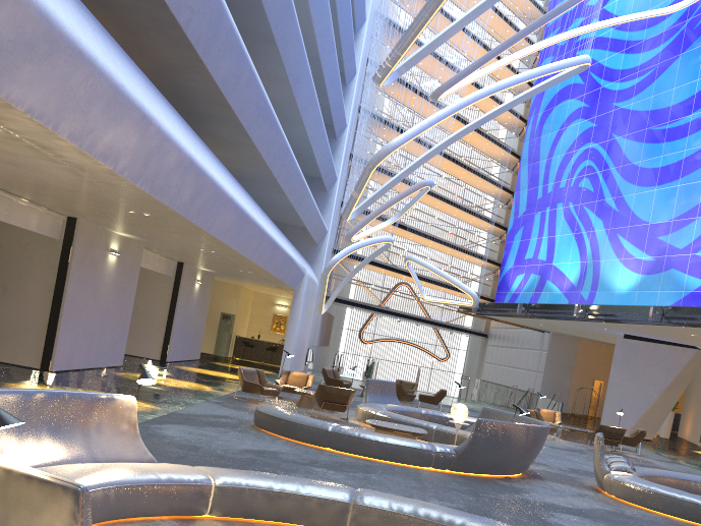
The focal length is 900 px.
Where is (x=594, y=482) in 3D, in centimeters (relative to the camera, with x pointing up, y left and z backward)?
(-422, -471, -1700)

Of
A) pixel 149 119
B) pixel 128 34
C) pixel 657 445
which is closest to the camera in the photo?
pixel 149 119

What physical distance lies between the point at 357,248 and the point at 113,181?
983 inches

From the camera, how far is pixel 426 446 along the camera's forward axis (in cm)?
1452

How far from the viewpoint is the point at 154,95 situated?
42.3 ft

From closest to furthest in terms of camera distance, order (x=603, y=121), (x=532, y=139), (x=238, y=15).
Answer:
1. (x=238, y=15)
2. (x=603, y=121)
3. (x=532, y=139)

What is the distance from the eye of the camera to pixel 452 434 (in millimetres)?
18355

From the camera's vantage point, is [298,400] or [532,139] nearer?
[298,400]

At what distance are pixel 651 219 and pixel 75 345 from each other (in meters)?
21.7

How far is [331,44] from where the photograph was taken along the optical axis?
104 feet

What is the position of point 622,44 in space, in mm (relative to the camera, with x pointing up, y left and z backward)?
(9086, -11349, -38437)

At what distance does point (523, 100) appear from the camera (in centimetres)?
3156

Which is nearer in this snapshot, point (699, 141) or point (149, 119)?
point (149, 119)

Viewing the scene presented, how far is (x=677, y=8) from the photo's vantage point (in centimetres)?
2908

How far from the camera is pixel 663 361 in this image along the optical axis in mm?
35686

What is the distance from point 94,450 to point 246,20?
55.4 feet

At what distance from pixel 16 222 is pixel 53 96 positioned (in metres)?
9.28

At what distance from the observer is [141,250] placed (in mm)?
25296

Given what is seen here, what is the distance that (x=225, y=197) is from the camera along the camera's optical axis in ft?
57.5

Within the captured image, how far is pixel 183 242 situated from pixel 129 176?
9.65 metres

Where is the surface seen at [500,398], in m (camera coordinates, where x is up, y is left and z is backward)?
(-8.65, -9.58, -57.09)

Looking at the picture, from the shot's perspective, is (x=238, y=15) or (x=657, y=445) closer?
(x=238, y=15)

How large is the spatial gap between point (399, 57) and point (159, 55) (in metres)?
6.42
